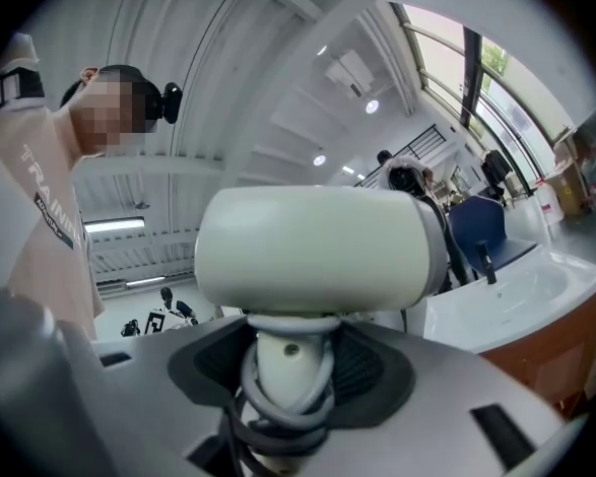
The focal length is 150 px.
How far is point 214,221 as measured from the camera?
0.209ft

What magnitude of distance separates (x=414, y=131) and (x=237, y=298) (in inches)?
285.73

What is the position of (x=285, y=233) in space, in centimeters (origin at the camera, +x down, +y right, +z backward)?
(-0.2, -0.5, -6.2)

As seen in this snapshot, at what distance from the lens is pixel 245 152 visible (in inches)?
62.91

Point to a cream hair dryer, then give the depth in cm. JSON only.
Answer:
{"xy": [315, 249], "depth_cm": 6.1}

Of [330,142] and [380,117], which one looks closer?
[380,117]

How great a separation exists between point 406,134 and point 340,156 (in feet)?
9.732

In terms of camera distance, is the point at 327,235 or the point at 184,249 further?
the point at 184,249

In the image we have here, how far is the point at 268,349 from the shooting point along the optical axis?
0.073 metres

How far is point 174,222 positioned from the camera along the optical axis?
2459 mm

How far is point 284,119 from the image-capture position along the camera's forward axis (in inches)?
178.36

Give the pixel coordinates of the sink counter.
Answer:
(519, 283)

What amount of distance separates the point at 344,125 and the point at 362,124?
79.7cm

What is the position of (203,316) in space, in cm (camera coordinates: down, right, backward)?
(249.8, -302.0, -409.5)

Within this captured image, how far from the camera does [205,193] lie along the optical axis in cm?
225.4

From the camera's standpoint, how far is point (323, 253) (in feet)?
0.201

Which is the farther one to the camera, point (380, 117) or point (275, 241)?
point (380, 117)

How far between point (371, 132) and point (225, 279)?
7.561 metres

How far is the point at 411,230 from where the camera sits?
0.063 metres
